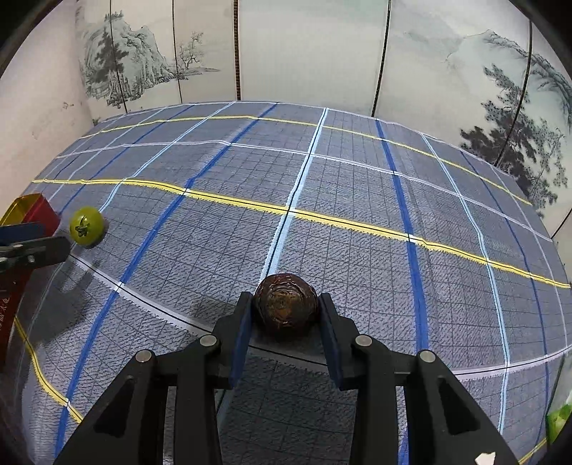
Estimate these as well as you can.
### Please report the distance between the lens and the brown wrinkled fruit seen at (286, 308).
10.4 cm

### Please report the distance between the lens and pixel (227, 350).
7.3 cm

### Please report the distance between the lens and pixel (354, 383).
6.3 cm

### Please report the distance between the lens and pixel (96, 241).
15.3 cm

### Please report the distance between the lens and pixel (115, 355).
9.5 cm

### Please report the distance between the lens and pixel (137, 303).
12.0 cm

